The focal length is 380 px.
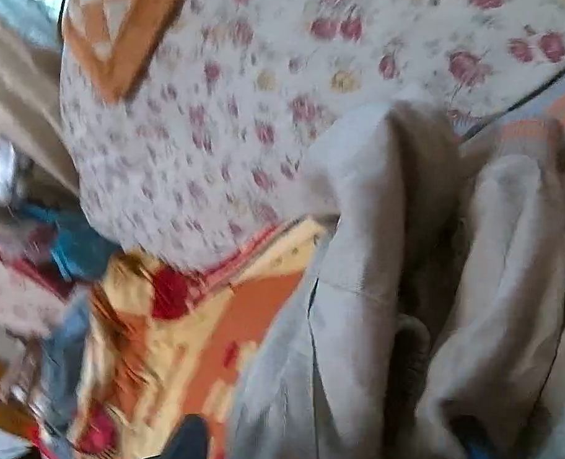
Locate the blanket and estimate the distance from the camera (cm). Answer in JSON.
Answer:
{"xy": [220, 333], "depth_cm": 46.2}

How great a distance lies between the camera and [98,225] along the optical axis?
960 millimetres

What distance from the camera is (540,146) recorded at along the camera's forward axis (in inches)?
5.20

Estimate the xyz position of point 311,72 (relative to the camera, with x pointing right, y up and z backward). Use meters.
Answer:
(0.022, 0.144, -0.326)

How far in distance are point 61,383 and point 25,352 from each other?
107.2 cm

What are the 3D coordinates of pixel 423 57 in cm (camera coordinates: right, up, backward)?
(9.7, 13.3, -24.9)

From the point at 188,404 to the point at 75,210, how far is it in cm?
108.2

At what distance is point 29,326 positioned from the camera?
1.516 meters

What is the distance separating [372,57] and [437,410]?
0.883ft

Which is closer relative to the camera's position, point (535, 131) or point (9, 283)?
point (535, 131)

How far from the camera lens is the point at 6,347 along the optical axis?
1.672 meters

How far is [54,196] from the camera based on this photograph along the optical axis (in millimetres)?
1289

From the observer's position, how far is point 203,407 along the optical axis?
37.3 centimetres

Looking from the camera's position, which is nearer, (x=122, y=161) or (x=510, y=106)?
(x=510, y=106)

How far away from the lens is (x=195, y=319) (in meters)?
0.607

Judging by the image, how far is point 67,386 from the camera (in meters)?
0.632

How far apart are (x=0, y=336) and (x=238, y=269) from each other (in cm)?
198.2

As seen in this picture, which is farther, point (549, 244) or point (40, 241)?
point (40, 241)
